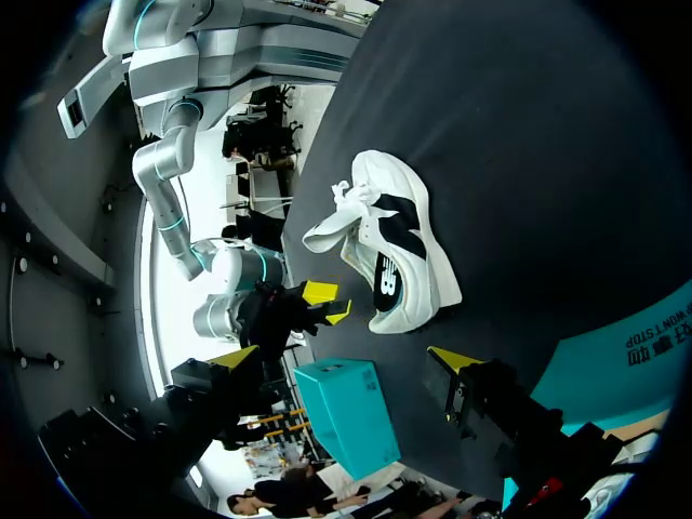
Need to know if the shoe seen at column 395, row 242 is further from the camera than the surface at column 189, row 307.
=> No
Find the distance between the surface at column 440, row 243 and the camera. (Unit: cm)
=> 29.6 centimeters
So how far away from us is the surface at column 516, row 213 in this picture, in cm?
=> 18.8 centimeters
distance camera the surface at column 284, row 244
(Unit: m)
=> 1.161 meters
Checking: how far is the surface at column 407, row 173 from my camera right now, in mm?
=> 300 millimeters
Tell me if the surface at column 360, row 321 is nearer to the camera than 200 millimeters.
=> No
